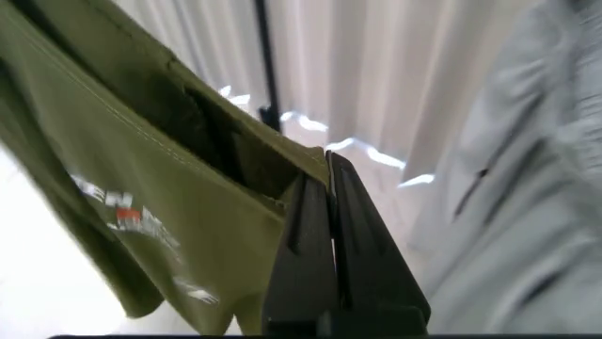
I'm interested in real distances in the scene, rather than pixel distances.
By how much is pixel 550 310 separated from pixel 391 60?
103.7cm

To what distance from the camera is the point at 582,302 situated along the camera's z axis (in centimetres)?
20.8

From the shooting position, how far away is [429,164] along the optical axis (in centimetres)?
130.1

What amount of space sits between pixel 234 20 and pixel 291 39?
32.3 cm

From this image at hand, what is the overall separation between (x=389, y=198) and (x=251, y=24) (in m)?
1.01

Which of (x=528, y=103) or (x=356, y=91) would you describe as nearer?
(x=528, y=103)

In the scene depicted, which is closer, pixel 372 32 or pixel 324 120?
pixel 372 32

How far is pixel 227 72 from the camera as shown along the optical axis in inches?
69.29

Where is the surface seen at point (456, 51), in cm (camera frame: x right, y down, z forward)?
(48.2, -36.0, 93.2)

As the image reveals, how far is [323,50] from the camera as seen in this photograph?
4.118 ft

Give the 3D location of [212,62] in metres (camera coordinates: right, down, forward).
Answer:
(-0.516, -0.619, 1.778)

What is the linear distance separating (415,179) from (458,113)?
379 millimetres

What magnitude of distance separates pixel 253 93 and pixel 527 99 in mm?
1569

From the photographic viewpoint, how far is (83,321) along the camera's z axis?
104.4 centimetres

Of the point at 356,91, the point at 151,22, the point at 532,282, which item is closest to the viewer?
the point at 532,282

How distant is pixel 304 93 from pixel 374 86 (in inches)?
15.86

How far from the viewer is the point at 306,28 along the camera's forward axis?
1245mm

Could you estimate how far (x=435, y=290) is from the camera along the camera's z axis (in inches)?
20.36

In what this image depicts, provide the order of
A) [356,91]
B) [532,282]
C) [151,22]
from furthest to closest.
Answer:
[151,22]
[356,91]
[532,282]

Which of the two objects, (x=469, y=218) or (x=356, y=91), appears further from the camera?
(x=356, y=91)

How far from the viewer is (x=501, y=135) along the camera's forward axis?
1.111 ft

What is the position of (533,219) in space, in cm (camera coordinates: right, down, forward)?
(21.6, 4.8, 27.8)

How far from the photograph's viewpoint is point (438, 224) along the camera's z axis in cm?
52.4
